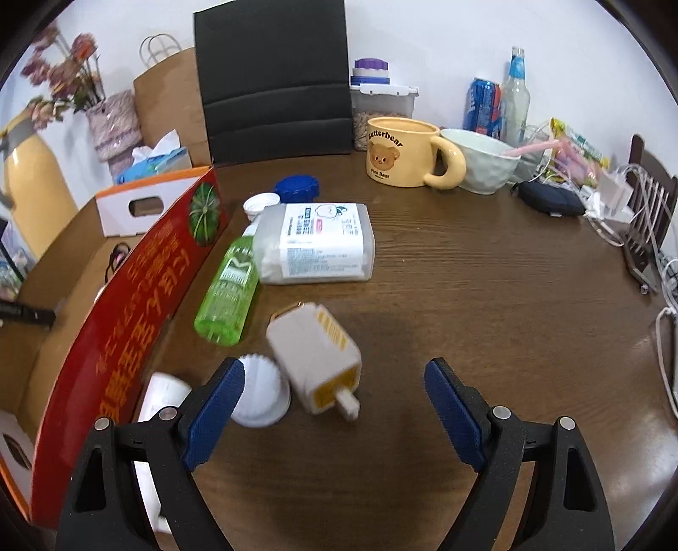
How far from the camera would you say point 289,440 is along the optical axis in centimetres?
12.1

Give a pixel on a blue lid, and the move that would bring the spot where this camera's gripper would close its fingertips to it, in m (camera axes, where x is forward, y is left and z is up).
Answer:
(297, 189), offset (0.146, 0.043, 0.147)

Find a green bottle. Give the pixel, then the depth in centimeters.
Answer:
(227, 293), 15.7 centimeters

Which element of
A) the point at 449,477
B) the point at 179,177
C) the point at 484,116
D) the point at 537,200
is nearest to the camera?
the point at 449,477

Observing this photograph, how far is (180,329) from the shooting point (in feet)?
0.563

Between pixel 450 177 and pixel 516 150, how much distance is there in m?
0.124

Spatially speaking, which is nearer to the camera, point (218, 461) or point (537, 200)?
point (218, 461)

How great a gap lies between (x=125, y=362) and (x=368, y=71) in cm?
45.9

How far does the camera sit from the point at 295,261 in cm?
17.1

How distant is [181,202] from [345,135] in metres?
0.302

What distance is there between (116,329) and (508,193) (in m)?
0.464

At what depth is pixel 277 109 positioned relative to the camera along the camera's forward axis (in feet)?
1.117

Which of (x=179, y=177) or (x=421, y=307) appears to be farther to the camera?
(x=179, y=177)

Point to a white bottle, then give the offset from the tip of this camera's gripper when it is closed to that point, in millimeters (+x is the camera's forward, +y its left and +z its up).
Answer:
(163, 392), offset (-17, 95, -21)

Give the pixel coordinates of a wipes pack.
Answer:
(316, 244)

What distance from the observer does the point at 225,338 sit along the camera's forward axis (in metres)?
0.155

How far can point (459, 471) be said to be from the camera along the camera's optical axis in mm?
102

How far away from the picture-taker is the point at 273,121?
0.354 metres

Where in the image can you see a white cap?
(261, 204)

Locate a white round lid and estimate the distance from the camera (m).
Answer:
(261,396), 0.123 m

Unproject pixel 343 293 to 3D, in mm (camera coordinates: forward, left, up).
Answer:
(190, -6, -4)

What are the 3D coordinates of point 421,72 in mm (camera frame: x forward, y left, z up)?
(355, -167, 416)

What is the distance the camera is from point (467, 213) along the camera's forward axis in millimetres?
261
